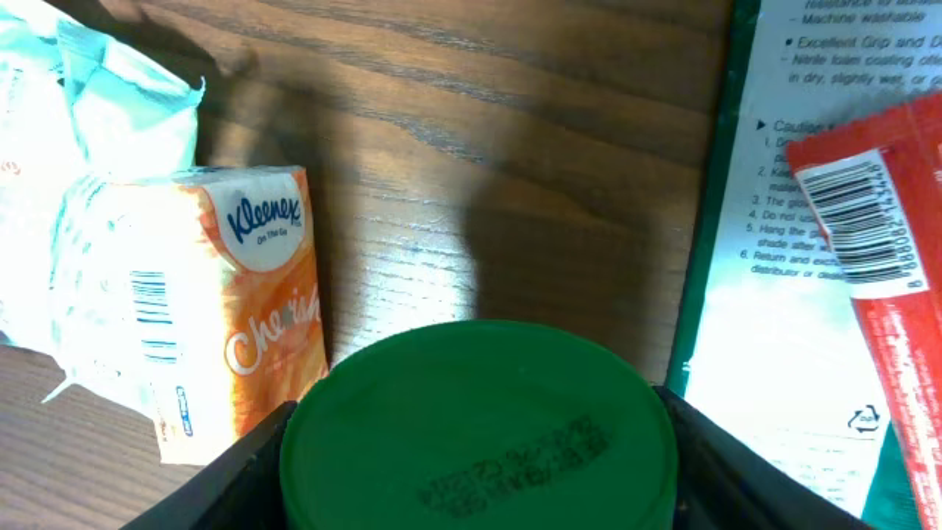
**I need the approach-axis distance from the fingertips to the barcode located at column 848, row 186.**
30mm

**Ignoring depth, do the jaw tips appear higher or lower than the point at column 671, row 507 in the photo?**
Higher

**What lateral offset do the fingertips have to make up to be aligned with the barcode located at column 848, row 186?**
84mm right

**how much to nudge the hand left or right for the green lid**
4mm right

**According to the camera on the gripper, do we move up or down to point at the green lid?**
Up

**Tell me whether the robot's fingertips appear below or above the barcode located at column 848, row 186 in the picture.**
Below

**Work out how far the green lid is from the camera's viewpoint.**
77mm

